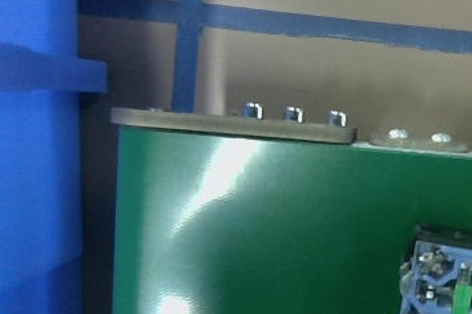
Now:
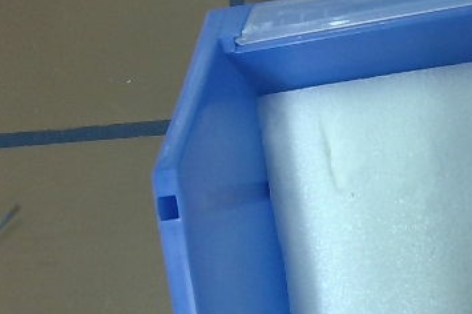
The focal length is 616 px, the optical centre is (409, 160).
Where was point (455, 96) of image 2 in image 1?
out of view
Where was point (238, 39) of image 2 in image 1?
out of view
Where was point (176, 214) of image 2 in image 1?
out of view
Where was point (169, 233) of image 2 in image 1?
out of view
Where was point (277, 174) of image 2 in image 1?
out of view
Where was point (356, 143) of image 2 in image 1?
out of view
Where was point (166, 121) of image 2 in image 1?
out of view
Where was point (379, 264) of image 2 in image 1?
out of view
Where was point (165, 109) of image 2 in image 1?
out of view
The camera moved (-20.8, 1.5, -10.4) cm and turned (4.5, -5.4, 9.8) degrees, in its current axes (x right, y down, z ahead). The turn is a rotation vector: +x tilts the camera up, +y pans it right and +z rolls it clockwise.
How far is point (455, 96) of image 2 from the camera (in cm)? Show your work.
In image 1: out of view, so can't triangulate
Depth by eye: about 36.4 cm
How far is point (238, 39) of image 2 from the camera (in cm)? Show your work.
In image 1: out of view, so can't triangulate
Depth by eye: about 33.7 cm
